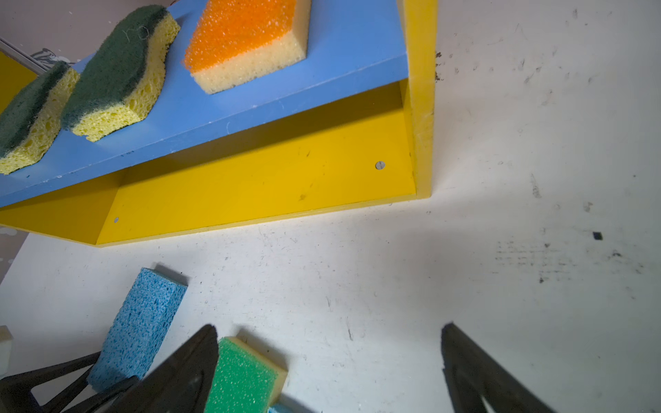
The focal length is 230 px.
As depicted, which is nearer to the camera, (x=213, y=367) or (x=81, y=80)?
(x=213, y=367)

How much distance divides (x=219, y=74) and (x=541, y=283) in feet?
0.83

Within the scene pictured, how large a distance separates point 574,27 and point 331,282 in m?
0.34

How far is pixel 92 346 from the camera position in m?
0.30

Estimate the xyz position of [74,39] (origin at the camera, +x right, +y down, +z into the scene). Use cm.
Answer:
(-57.1, -33.9, 51.6)

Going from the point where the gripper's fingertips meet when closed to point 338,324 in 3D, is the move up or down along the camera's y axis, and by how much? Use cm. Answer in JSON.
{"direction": "down", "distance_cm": 5.2}

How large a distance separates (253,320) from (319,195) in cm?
13.9

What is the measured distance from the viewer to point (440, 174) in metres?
0.22

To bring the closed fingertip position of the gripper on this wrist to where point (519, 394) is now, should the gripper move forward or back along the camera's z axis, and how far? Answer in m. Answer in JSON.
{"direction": "back", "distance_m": 0.034}

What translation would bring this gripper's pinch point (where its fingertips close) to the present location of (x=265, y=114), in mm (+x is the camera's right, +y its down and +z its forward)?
(-35, -96, 36)

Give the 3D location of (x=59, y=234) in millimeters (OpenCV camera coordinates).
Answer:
(-391, 45, 333)

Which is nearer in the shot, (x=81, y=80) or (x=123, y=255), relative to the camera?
(x=81, y=80)

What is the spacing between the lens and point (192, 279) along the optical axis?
11.20 inches

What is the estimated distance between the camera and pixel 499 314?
0.17m

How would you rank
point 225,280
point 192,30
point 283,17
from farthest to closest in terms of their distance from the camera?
point 225,280 > point 192,30 > point 283,17

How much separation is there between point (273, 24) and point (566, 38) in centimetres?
29.7

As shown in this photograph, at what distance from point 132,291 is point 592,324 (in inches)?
17.29

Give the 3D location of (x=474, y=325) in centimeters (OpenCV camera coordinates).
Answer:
(10.7, 8.6, 17.1)

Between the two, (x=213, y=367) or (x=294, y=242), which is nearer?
(x=213, y=367)

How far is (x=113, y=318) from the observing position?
309 mm

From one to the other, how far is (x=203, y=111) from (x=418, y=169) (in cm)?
15.3

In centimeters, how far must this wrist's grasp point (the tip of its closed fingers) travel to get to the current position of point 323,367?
13.2

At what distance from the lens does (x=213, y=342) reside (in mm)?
90

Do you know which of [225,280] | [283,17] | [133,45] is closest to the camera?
[283,17]

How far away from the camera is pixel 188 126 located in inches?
5.68

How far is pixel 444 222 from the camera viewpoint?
20.6cm

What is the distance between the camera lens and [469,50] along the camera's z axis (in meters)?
0.27
